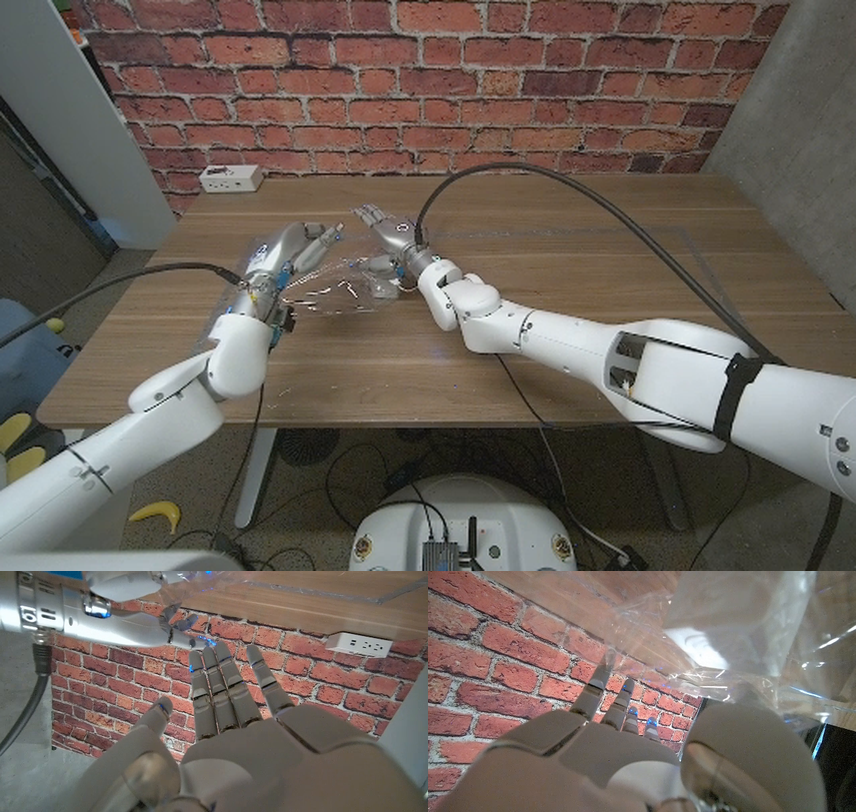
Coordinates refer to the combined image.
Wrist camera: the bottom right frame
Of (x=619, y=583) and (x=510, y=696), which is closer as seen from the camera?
(x=619, y=583)

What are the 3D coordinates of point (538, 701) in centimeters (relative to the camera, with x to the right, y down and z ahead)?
(-30.4, 1.4, 42.4)

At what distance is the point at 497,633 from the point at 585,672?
0.21m

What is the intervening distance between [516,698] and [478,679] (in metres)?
0.08

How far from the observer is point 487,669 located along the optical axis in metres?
0.35

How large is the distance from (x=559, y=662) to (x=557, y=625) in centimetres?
9.3

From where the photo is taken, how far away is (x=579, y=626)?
43.4 cm

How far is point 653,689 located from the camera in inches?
25.95

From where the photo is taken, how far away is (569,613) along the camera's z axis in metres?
0.34

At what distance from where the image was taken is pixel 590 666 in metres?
0.48

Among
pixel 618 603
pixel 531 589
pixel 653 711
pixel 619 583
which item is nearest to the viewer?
pixel 619 583

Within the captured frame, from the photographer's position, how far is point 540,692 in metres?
0.42

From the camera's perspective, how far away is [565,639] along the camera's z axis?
1.380 ft

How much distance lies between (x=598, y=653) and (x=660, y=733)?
1.530ft

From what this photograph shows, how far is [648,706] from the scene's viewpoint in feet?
2.19

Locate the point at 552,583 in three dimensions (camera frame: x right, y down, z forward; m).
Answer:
(-0.136, -0.155, 0.220)

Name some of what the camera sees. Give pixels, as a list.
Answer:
- cellophane [742,631]
- small box [729,617]

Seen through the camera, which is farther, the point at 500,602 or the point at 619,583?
the point at 500,602
